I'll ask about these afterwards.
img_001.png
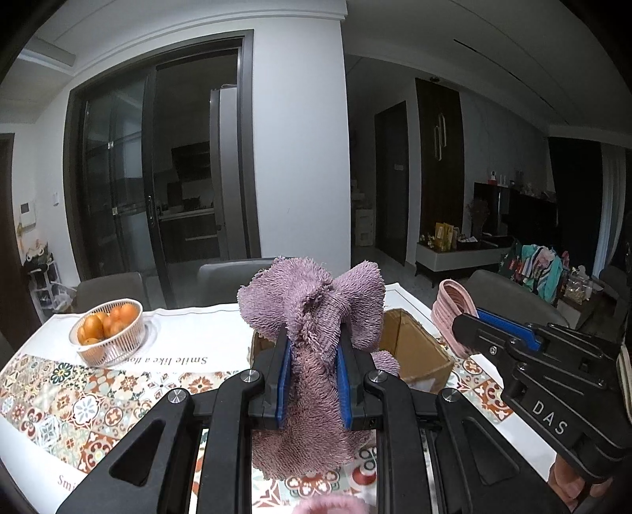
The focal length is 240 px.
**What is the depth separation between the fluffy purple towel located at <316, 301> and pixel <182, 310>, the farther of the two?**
0.5m.

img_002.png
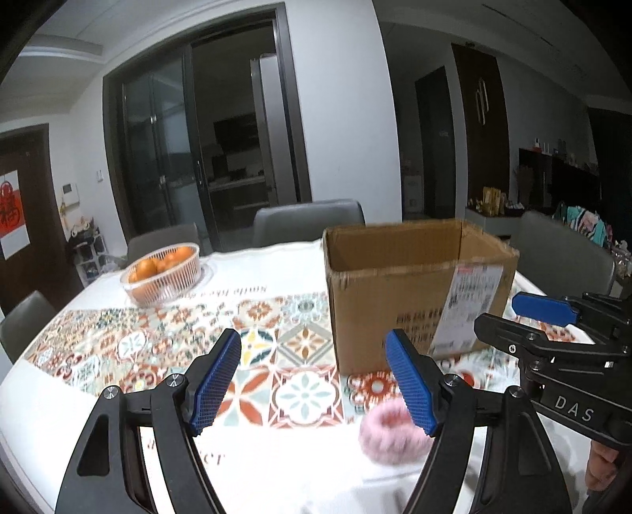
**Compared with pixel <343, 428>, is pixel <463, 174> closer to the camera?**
No.

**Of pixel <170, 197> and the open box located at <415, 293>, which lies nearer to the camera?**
The open box located at <415, 293>.

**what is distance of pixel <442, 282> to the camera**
0.2m.

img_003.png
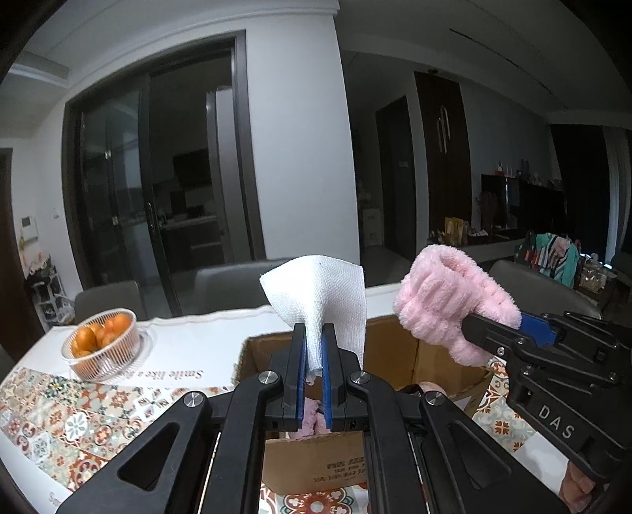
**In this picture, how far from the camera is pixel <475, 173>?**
2.2m.

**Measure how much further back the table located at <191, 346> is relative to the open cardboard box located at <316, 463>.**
0.3m.

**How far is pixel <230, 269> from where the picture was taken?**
0.7m.

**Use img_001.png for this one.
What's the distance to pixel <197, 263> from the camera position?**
3.0m.

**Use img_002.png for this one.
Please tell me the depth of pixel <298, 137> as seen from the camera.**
1.3m.

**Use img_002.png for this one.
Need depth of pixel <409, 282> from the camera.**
0.2m.

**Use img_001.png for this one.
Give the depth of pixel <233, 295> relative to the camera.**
0.7m.

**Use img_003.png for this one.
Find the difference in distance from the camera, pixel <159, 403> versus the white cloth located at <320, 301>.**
0.2m.

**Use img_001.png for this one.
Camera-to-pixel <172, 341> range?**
0.5m.

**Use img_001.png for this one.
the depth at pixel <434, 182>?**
2.3m.

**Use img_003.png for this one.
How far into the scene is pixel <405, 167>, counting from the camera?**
2.6m.

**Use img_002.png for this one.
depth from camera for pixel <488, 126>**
1.7m.

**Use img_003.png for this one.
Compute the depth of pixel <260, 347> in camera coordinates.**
0.3m.

